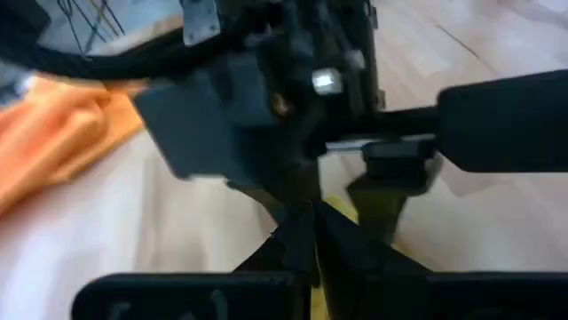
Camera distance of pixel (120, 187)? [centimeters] 27.5
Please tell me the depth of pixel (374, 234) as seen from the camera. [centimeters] 13.2
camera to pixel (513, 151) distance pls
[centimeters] 8.1
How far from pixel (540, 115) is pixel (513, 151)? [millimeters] 11
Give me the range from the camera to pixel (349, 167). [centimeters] 21.9
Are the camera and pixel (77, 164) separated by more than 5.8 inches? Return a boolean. True
